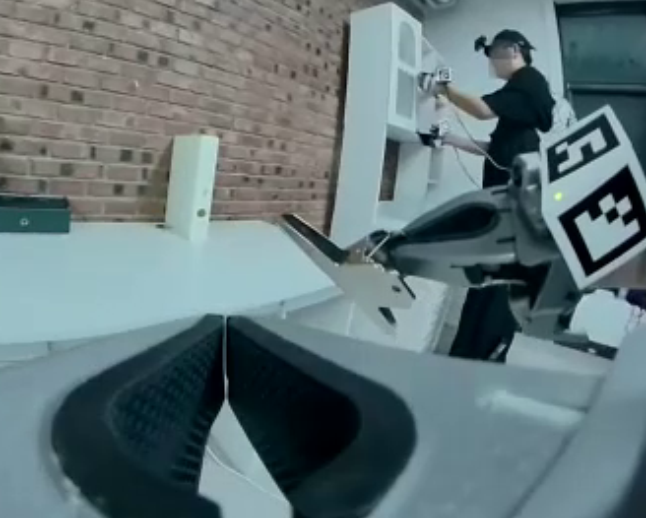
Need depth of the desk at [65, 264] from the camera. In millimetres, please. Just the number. 474
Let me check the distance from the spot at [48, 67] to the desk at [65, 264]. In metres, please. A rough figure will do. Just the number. 0.62
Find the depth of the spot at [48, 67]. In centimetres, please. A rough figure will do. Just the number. 49
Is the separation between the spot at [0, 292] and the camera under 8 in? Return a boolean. False
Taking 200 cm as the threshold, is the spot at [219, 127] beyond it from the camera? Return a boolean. False
